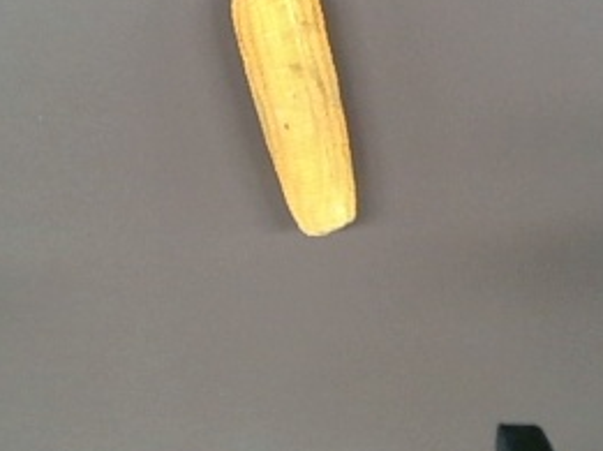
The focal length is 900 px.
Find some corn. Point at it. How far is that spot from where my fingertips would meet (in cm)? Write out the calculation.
Where the fingertips would meet: at (240, 445), depth ≈ 16.4 cm
Corn: at (296, 100), depth ≈ 51.2 cm
Forward = object depth − fingertip depth = 51.2 − 16.4 = 34.8 cm
Right of the fingertips ≈ 0.9 cm
Down from the fingertips ≈ -7.0 cm
Total distance = √(forward² + right² + down²) = √(34.8² + 0.9² + (-7.0)²) = 35.5 cm
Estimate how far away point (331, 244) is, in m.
0.573
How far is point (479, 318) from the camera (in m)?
0.581
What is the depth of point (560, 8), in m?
0.539
